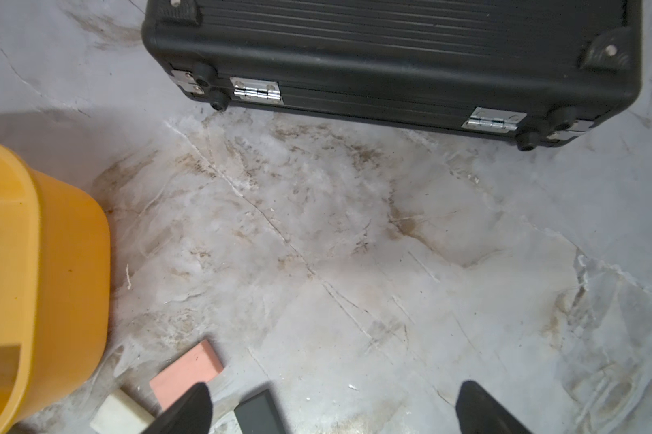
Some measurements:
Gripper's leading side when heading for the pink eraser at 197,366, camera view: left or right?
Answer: Left
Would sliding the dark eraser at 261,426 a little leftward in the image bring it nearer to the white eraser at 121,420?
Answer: Yes
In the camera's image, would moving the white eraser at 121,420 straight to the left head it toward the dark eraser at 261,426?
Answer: No
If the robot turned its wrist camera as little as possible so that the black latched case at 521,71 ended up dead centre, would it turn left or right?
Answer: Right
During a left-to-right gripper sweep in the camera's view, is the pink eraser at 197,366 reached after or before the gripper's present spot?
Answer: Before
